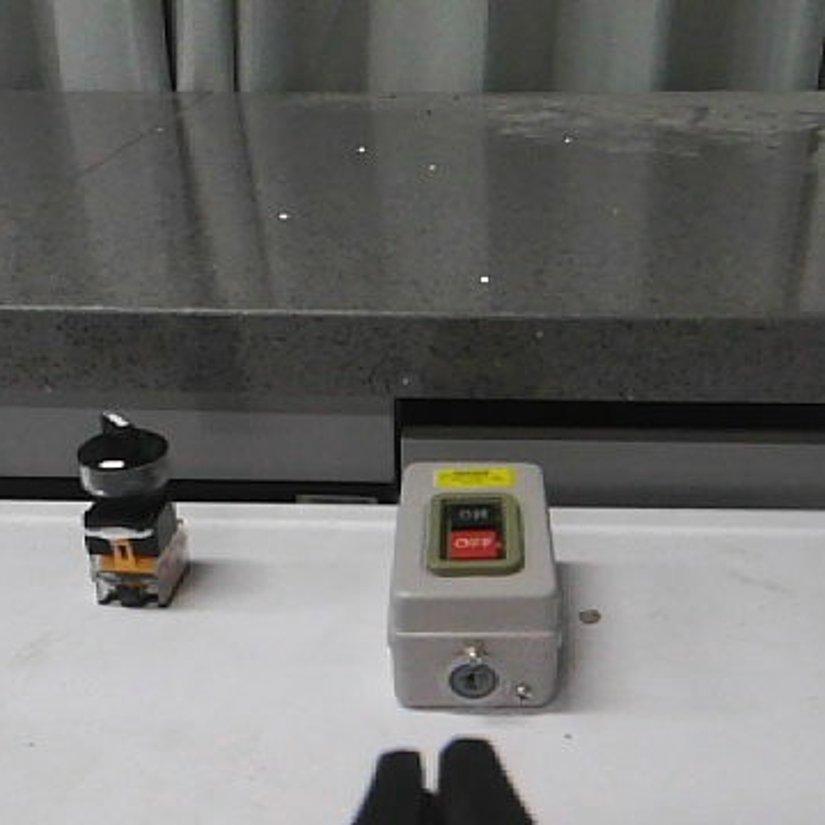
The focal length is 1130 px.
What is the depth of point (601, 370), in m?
0.48
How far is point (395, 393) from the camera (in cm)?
49.4
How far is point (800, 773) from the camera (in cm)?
36.5
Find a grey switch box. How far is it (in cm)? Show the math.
Position in the image: (475, 585)
Edges: (393, 585), (558, 585)
Size in the image = 558 − 393 = 165 px
Real size ≈ 5.5 cm
Distance from the camera = focal length × real size ÷ size in the image = 1130 × 5.5 ÷ 165 = 37.7 cm
